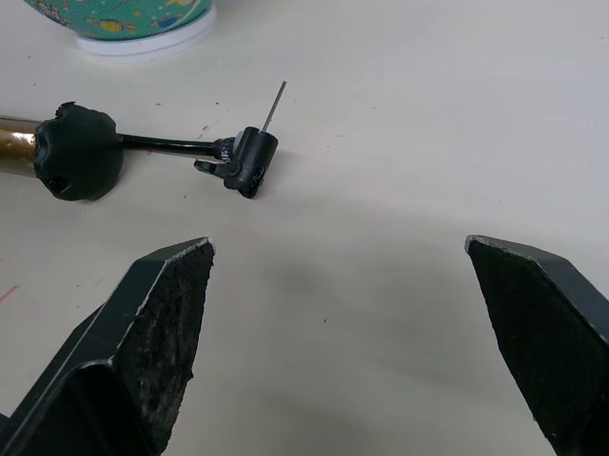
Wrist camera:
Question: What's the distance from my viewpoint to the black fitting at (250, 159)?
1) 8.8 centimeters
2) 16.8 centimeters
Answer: 2)

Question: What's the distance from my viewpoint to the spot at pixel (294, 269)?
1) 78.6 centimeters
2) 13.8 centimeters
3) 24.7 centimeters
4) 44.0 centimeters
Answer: 2)

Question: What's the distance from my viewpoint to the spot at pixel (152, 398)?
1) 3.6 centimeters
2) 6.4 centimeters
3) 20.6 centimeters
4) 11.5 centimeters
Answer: 2)

